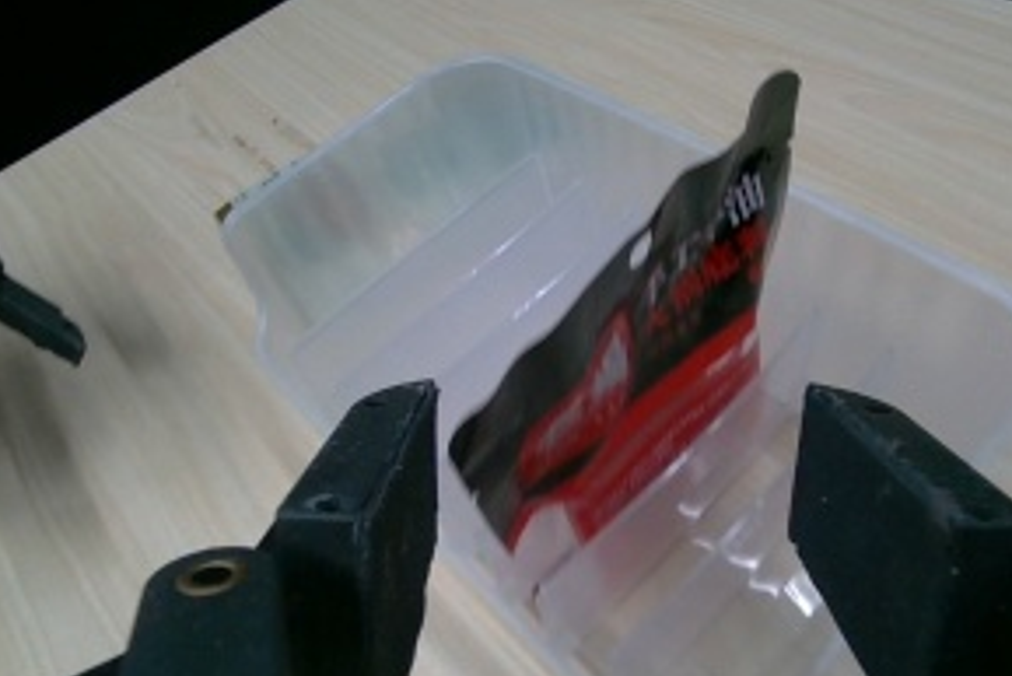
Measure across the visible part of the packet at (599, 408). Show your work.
Actual span ≈ 10.8 cm
Edges: (495, 527), (783, 201)
Span in the image = √((783 - 495)² + (527 - 201)²) = 435 px
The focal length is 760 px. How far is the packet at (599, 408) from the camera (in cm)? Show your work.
Distance = focal length · actual span / span in the image = 760 · 10.8 / 435 = 18.9 cm
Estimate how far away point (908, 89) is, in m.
0.372
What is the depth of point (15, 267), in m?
0.421
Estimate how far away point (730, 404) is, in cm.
22.8
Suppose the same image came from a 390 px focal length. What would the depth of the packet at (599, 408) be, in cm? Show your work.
Distance = focal length · actual span / span in the image = 390 · 10.8 / 435 = 9.7 cm
